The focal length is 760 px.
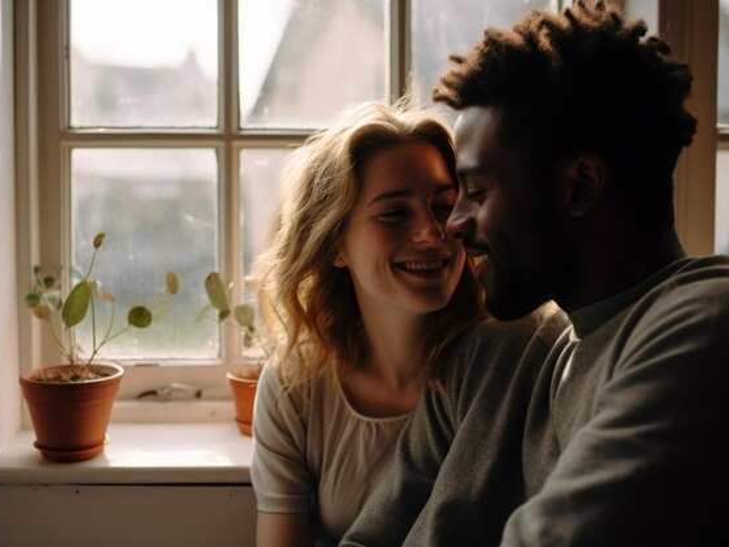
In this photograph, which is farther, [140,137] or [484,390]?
[140,137]

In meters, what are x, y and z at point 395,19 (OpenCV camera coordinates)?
(0.06, -0.52, 1.55)

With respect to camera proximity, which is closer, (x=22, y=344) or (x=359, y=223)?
(x=359, y=223)

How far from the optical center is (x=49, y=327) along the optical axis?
1.54m

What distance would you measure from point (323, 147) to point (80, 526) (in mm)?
819

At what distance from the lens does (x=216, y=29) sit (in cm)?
155

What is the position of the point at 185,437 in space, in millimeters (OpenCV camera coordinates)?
(-357, 327, 1503)

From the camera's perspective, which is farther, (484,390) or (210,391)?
(210,391)

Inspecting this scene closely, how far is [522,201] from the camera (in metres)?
0.84

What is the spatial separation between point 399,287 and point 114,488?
2.17 feet

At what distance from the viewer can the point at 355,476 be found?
1.24m

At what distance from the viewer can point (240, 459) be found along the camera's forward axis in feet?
4.57

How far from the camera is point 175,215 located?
1583 millimetres

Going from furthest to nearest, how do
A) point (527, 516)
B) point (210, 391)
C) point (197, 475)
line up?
point (210, 391)
point (197, 475)
point (527, 516)

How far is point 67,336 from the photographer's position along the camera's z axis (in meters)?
1.56

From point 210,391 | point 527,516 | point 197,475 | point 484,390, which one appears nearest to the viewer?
point 527,516

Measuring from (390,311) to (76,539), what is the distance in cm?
72

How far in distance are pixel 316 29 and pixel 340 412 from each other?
80 centimetres

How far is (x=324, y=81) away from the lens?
1583mm

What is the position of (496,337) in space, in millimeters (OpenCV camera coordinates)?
(198, 96, 1138)

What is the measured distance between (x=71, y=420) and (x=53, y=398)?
5 cm

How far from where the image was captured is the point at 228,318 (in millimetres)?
1566

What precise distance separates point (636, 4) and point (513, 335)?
2.45ft
